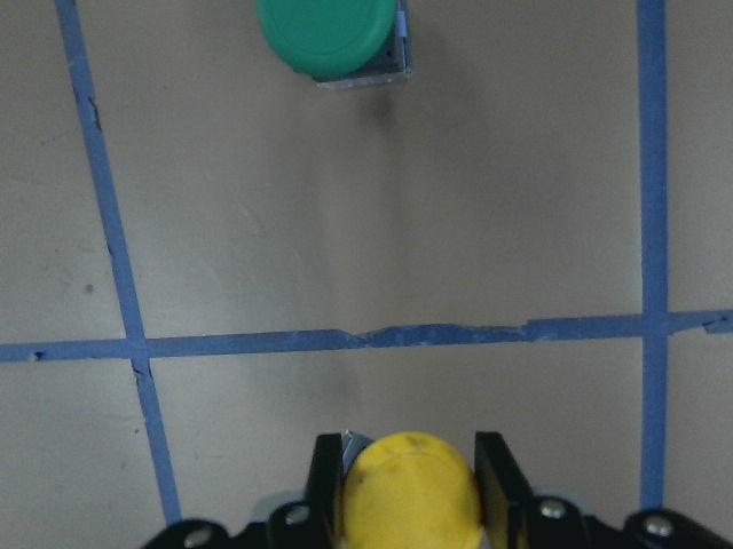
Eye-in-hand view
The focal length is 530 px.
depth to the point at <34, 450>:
29.1 cm
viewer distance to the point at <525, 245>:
22.3 cm
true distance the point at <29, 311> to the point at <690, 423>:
31.8 cm
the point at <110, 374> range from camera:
27.1 cm
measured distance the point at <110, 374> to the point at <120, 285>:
4.9 cm
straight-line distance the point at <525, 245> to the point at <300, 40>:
12.6 cm
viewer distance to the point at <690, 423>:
22.9 cm
